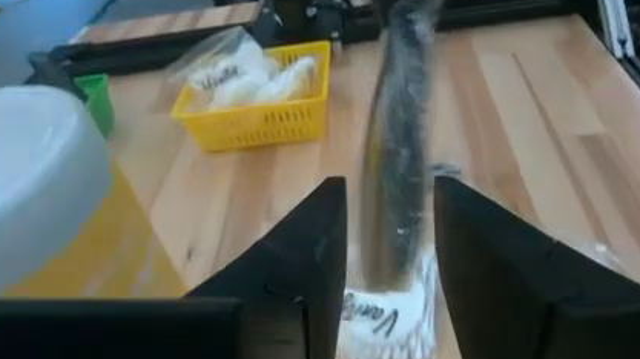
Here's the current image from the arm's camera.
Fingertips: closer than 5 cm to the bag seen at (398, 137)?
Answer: yes
